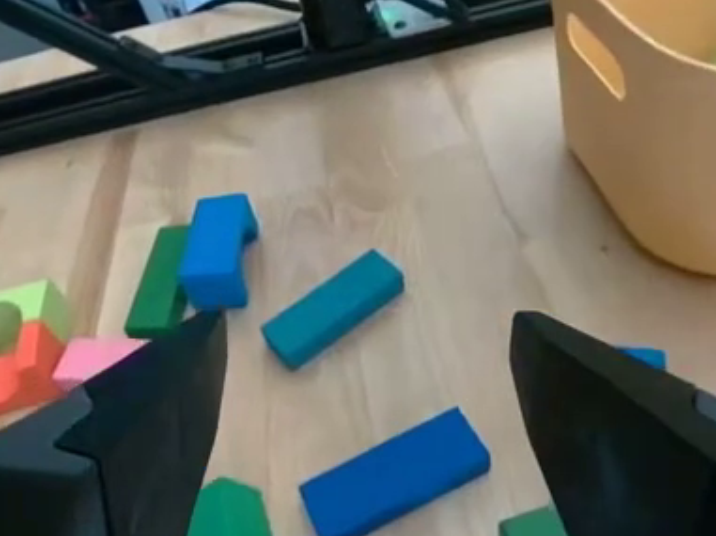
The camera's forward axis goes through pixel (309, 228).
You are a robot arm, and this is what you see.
Operator: Vector, fingertips to the green bar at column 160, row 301, camera axes x right, y forward, z up, cm.
Robot: (-9.1, 21.1, -2.1)
